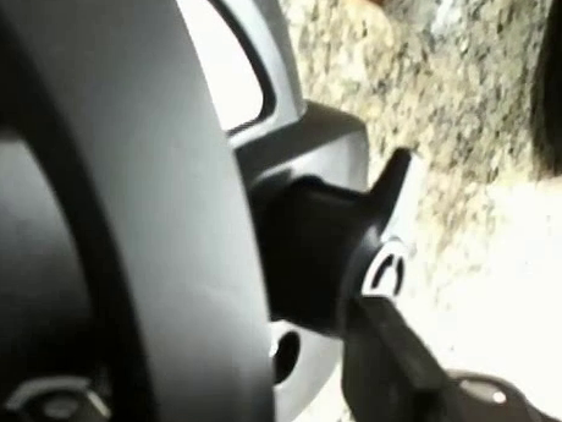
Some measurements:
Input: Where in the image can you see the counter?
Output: <352, 48>
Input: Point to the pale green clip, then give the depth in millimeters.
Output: Not in view.
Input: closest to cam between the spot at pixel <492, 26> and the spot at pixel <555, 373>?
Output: spot at pixel <492, 26>
